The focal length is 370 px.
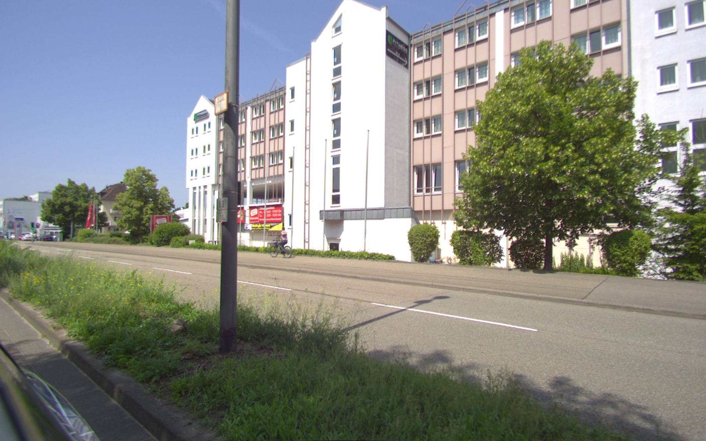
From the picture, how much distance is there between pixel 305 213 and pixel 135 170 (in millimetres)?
24824

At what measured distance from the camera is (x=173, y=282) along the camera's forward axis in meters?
11.4

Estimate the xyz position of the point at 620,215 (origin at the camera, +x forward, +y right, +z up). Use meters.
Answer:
(13.48, 10.04, 0.15)

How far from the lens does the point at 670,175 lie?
11.9m

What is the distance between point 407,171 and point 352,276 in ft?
56.1

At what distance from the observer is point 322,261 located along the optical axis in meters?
19.2

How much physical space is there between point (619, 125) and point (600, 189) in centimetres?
220

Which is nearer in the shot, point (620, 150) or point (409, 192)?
point (620, 150)

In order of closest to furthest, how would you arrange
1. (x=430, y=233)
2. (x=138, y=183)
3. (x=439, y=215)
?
(x=430, y=233) < (x=439, y=215) < (x=138, y=183)

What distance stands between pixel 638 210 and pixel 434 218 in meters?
15.0

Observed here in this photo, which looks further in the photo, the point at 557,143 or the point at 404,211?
the point at 404,211

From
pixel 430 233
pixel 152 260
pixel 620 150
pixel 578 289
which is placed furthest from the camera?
pixel 152 260

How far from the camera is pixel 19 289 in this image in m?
7.17

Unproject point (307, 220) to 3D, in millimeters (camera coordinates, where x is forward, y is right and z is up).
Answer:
(31155, -3379, -95)

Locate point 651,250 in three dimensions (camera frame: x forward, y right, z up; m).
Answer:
(12.20, 10.09, -1.01)

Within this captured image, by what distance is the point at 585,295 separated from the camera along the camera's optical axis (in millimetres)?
9316

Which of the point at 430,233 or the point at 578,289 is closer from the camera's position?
the point at 578,289

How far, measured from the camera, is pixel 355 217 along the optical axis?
90.7ft

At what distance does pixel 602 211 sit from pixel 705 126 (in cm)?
1365

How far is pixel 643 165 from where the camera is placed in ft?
41.1

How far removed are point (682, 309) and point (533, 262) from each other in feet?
29.4

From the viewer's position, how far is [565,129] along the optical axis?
41.6 feet

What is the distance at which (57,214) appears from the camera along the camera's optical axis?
63.2 metres
